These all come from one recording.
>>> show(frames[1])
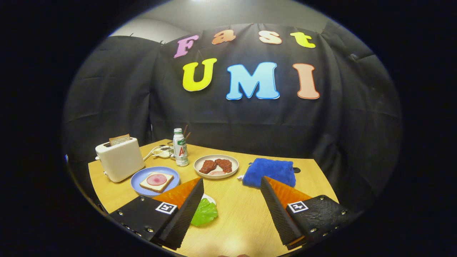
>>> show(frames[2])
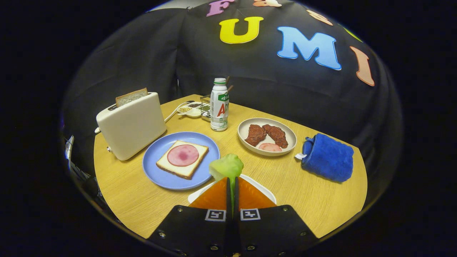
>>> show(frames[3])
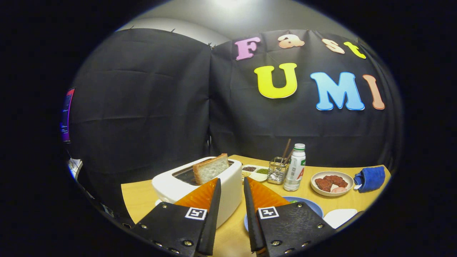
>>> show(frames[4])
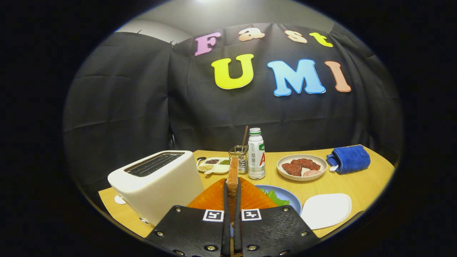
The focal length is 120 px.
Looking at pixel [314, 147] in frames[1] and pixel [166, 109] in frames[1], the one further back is pixel [166, 109] in frames[1].
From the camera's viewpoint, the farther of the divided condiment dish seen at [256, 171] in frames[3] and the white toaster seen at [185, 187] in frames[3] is the divided condiment dish.
